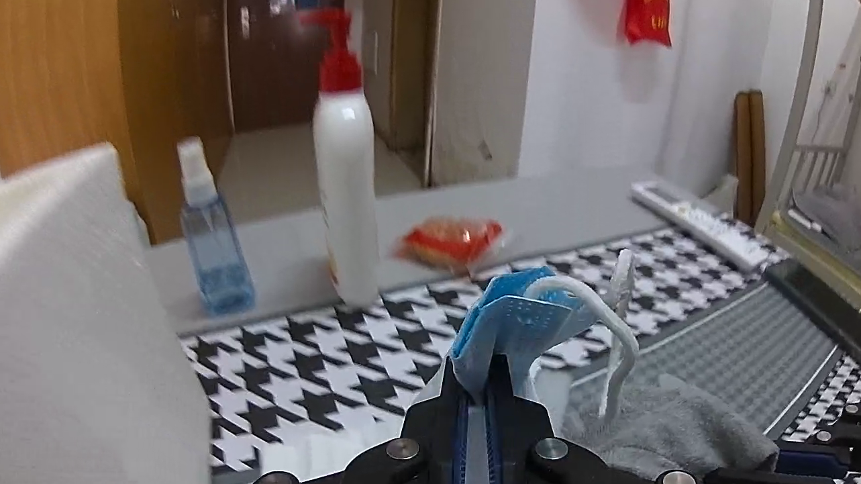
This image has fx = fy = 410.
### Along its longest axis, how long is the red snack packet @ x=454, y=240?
78 mm

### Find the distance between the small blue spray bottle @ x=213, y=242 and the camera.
244 mm

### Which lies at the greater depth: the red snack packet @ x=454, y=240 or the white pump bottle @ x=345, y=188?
the red snack packet

